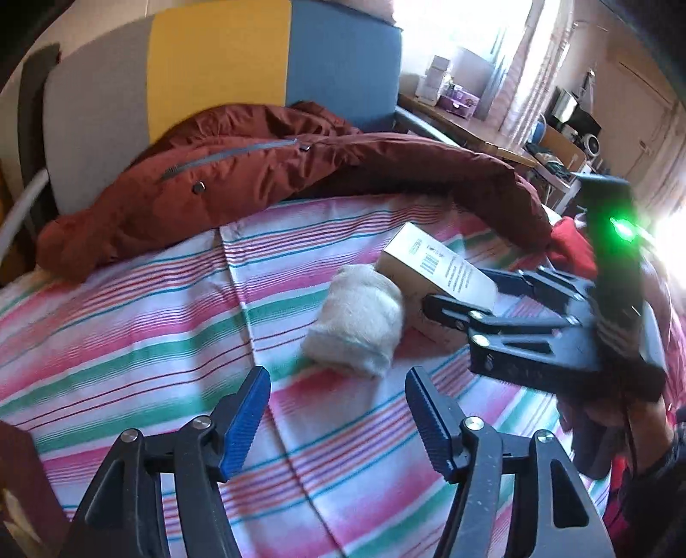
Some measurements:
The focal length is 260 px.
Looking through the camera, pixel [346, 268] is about 7.3 in away.
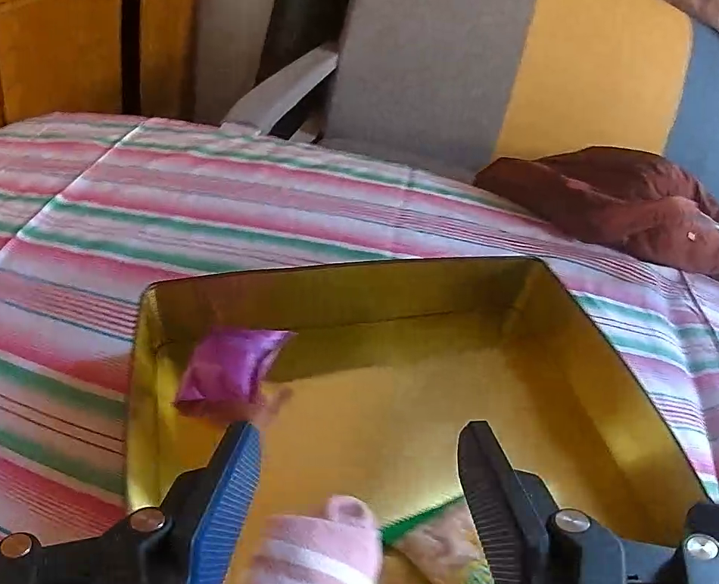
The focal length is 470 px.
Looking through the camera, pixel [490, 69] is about 33.9 in away.
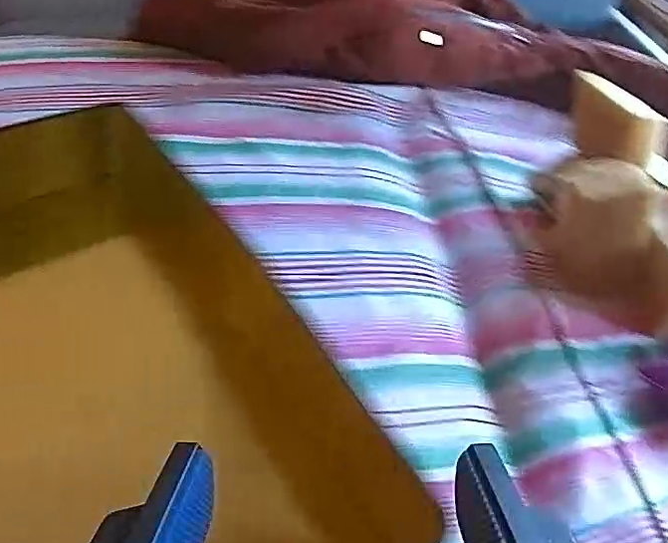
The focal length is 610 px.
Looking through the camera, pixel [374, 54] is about 18.1 in away.
